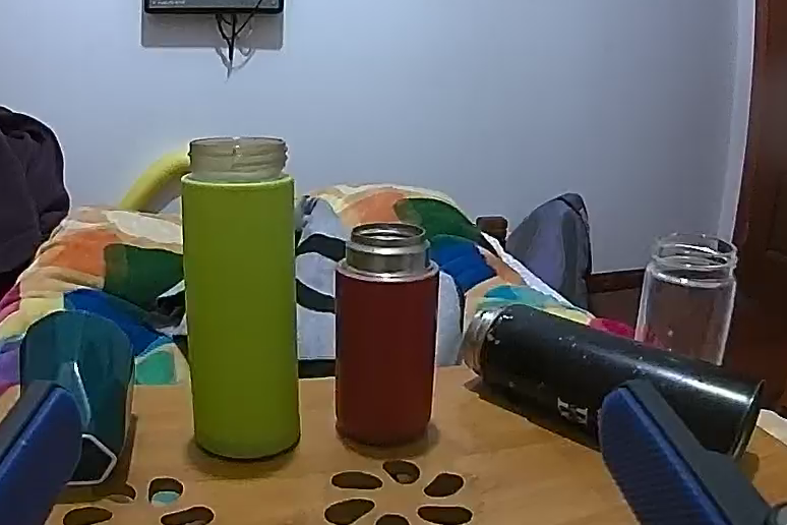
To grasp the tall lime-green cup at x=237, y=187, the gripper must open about 2.4 in.
